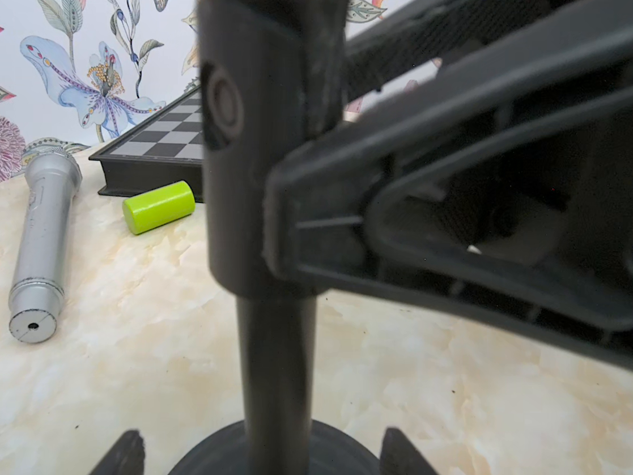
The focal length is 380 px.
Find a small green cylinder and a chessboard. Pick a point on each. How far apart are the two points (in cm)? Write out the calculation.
Small green cylinder: at (161, 206), depth ≈ 33.2 cm
Chessboard: at (153, 156), depth ≈ 38.6 cm
Gap across the image ≈ 5.6 cm
Depth gap = 38.6 - 33.2 = 5.4 cm
Total distance = sqrt(gap across the image^2 + depth gap^2) = sqrt(5.6^2 + 5.4^2) = 7.8 cm
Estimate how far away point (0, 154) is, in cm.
47.1
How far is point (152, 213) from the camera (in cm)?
32.8
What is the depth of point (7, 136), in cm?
47.3
